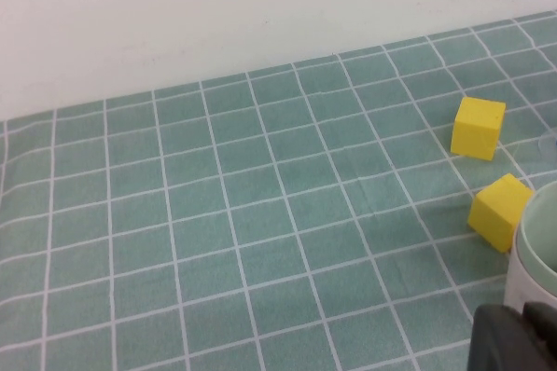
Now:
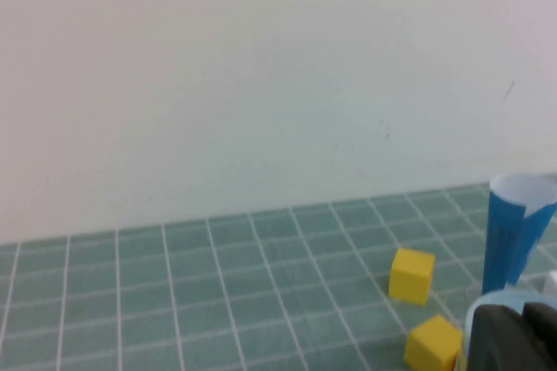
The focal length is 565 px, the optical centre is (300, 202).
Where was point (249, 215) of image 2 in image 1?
[293, 66]
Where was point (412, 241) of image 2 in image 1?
[478, 86]
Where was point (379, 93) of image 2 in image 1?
out of view
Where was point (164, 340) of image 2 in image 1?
[214, 210]
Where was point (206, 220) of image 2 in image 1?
[246, 74]
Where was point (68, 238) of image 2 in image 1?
[104, 102]
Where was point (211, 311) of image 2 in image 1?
[259, 178]
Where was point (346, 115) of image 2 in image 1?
out of view
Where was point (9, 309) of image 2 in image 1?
[55, 183]
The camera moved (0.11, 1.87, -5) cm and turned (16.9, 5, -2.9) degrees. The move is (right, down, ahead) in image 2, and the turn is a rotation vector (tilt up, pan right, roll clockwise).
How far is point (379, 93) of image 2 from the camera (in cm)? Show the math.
Match in image 1: out of view, so can't triangulate
Depth ≈ 64.8 cm
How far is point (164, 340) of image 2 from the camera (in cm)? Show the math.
Match in image 1: (214, 210)
Lens distortion: small
Without the rotation = (214, 210) rotated by (-16.9, -5, 2.9) degrees = (152, 378)
Disparity in y = 378 - 340 = 38 px
Pixels from centre = 378 - 202 = 176 px
Depth = (focal length * move down - pixels from centre * move ahead) / disparity = (565 * 1.87 - 176 * (-5)) / 38 = (1056.55 - (-880)) / 38 = 1936.55 / 38 = 51.0 cm
